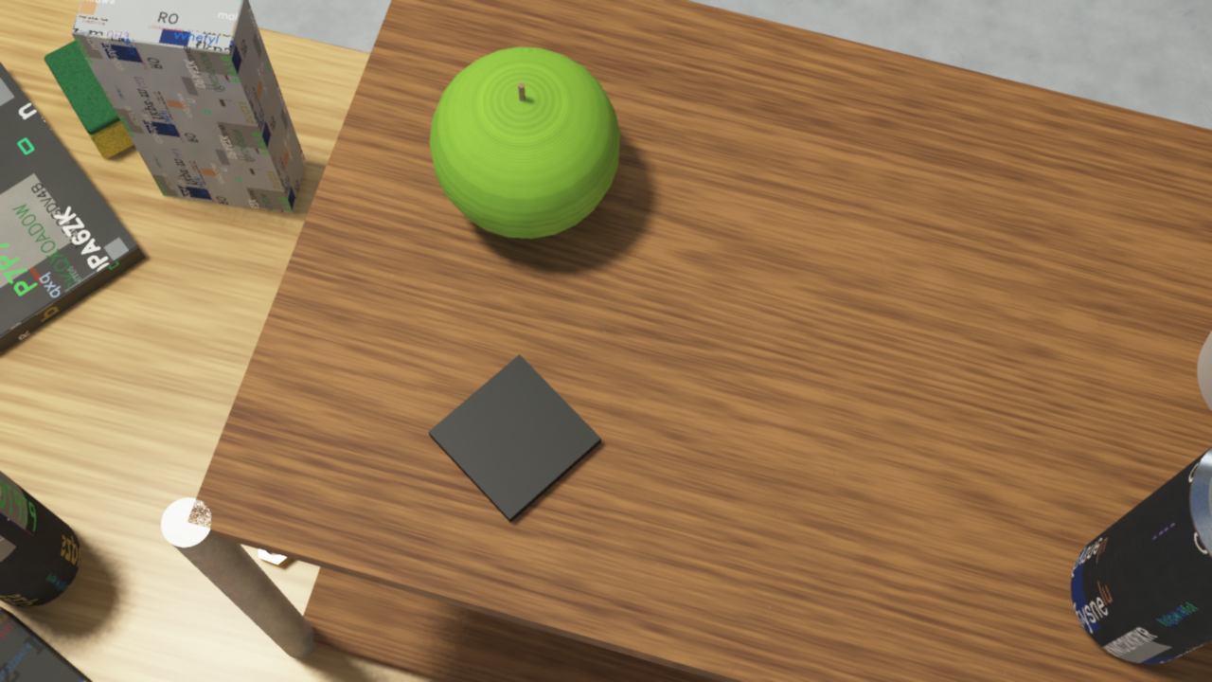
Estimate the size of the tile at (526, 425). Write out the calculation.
Actual span ≈ 4.8 cm
Edges: (469, 477), (559, 397)
Span in pixels = √((559 − 469)² + (477 − 397)²) = 120 px
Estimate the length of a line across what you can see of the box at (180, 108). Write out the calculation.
Actual span ≈ 9.1 cm
Edges: (125, 128), (275, 75)
Span in pixels = √((275 − 125)² + (128 − 75)²) = 159 px
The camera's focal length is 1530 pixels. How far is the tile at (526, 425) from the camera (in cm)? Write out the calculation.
Depth = focal length × actual span ÷ span in pixels = 1530 × 4.8 ÷ 120 = 61.2 cm
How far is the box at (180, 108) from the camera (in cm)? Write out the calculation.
Depth = focal length × actual span ÷ span in pixels = 1530 × 9.1 ÷ 159 = 87.6 cm
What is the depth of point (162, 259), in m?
0.922
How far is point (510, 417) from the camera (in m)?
0.612
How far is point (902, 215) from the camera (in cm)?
65.3
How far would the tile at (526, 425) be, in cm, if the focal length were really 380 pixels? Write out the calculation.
Depth = focal length × actual span ÷ span in pixels = 380 × 4.8 ÷ 120 = 15.2 cm
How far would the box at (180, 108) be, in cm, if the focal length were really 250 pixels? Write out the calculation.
Depth = focal length × actual span ÷ span in pixels = 250 × 9.1 ÷ 159 = 14.3 cm
